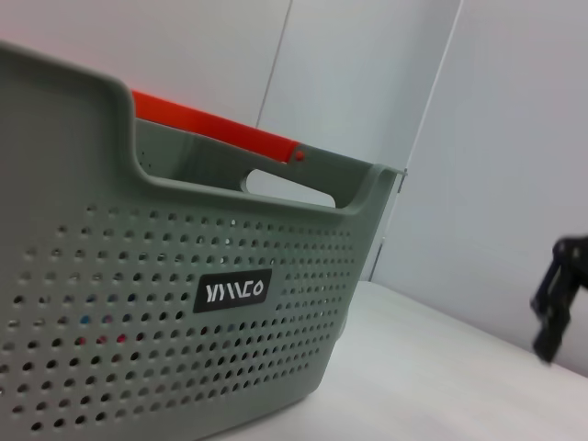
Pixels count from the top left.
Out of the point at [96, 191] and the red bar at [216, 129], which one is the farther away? red bar at [216, 129]
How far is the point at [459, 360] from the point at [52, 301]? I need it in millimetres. 548
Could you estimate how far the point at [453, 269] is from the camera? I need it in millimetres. 898
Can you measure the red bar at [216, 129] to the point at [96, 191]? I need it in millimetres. 341
